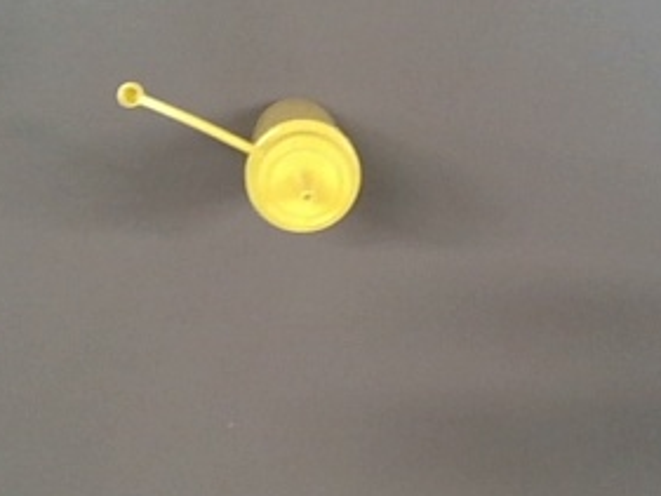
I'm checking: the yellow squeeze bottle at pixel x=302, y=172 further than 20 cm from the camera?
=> Yes
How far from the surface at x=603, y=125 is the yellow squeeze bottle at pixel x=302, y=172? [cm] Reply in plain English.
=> Taking depth into account, the yellow squeeze bottle at pixel x=302, y=172 and the surface at x=603, y=125 are 23.1 cm apart.
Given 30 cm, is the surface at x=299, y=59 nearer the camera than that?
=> No
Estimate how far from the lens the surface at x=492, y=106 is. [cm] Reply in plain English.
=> The camera is separated from the surface at x=492, y=106 by 51.4 cm.
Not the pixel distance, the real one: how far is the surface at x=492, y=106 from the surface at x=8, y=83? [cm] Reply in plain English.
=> In the real scene, the surface at x=492, y=106 and the surface at x=8, y=83 are separated by 26.8 cm, point to point.
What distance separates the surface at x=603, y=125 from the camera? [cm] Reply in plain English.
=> The surface at x=603, y=125 sits 51.9 cm from the camera.
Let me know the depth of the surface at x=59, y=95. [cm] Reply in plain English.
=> Seen from the camera, the surface at x=59, y=95 lies at a depth of 49.9 cm.
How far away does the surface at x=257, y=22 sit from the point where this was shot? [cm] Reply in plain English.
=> The surface at x=257, y=22 sits 49.7 cm from the camera.
